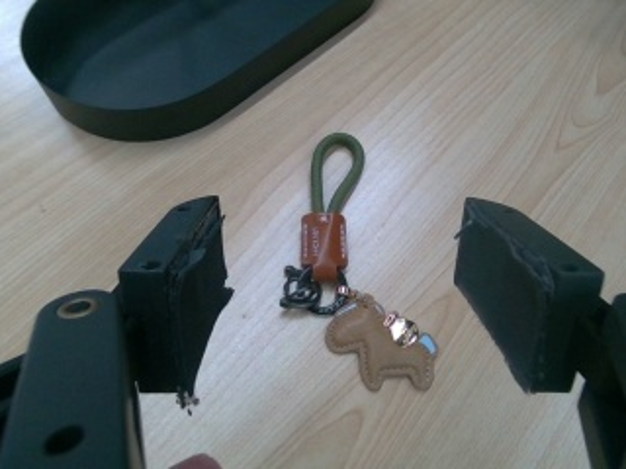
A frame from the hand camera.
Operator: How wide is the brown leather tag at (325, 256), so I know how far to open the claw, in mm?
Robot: Around 24 mm
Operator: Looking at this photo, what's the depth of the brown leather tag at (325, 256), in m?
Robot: Around 0.230 m
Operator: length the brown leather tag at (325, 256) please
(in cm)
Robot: Around 3.8 cm
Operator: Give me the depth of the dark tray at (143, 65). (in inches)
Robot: Around 12.1 in
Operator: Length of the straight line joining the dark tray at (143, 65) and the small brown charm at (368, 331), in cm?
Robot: Around 24.6 cm
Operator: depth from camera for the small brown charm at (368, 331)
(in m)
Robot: Around 0.219 m
